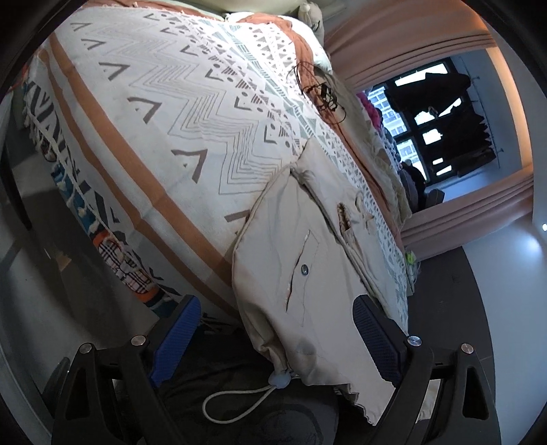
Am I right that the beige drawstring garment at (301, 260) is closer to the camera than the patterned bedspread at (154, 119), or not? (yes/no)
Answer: no
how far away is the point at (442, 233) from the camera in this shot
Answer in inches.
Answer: 63.4 inches
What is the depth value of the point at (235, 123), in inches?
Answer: 10.4 inches
